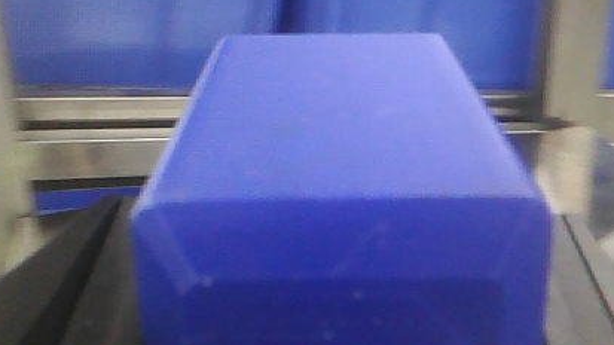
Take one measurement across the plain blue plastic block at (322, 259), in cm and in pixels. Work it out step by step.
Actual size ≈ 4.4 cm
Opposite edges: (136, 259), (547, 259)
Apparent size = 547 - 136 = 411 px
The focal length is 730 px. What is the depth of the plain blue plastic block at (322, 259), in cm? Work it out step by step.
Distance = focal length · actual size / apparent size = 730 · 4.4 / 411 = 7.8 cm
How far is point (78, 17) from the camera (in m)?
0.722
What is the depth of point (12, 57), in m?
0.700
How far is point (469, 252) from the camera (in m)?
0.076
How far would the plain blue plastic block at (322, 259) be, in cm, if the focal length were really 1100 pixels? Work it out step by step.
Distance = focal length · actual size / apparent size = 1100 · 4.4 / 411 = 11.8 cm
